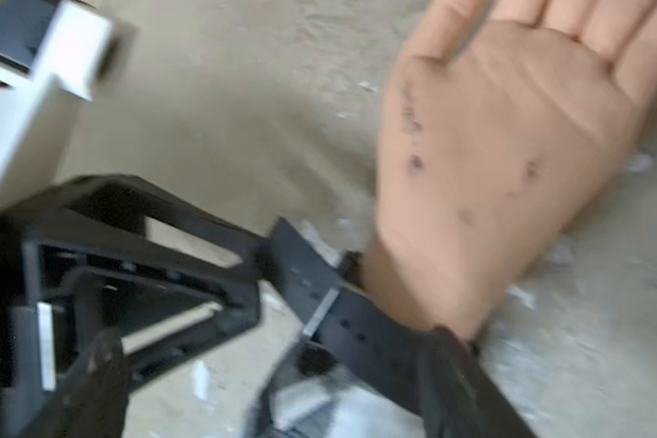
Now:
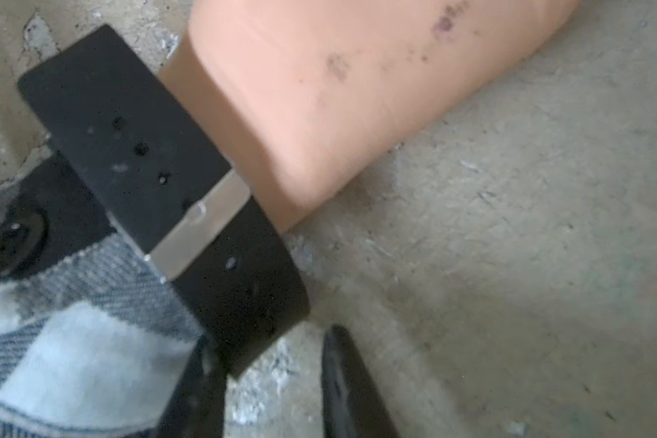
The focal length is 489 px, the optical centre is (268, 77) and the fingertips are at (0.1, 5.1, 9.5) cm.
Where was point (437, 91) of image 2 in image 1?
[542, 216]
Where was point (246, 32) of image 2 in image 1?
[409, 208]
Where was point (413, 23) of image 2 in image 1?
[509, 178]
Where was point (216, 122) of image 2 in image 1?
[403, 270]
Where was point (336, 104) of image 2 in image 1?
[473, 241]
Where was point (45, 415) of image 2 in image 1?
out of view
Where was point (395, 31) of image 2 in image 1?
[497, 187]
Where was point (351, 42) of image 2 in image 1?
[471, 200]
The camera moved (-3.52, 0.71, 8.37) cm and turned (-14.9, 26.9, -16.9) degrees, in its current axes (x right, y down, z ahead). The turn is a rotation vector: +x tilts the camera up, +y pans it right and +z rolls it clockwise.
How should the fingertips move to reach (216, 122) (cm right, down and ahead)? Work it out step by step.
Match in image 1: (403, 270)
Lens distortion: small, but non-square pixels can throw off triangulation
Estimated depth ≈ 10.4 cm
Right of the camera = (x − centre x) × depth ÷ focal length = (216 − 268) × 10.4 ÷ 489 = -1.1 cm
Down from the camera = (y − centre y) × depth ÷ focal length = (122 − 77) × 10.4 ÷ 489 = 1.0 cm
From the fingertips = (right, down, depth) − fingertips = (-1.1, 1.0, 10.4) − (0.1, 5.1, 9.5) = (-1.2, -4.1, 0.9) cm
Between the fingers? no
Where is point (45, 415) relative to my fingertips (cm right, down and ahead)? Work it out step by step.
Match in image 1: out of view, so can't triangulate
Estimated depth ≈ 8.1 cm
Right of the camera ≈ -3.7 cm
Down from the camera ≈ 5.2 cm
From the fingertips = (right, down, depth) − fingertips = (-3.7, 5.2, 8.1) − (0.1, 5.1, 9.5) = (-3.8, 0.1, -1.4) cm
Between the fingers? maybe
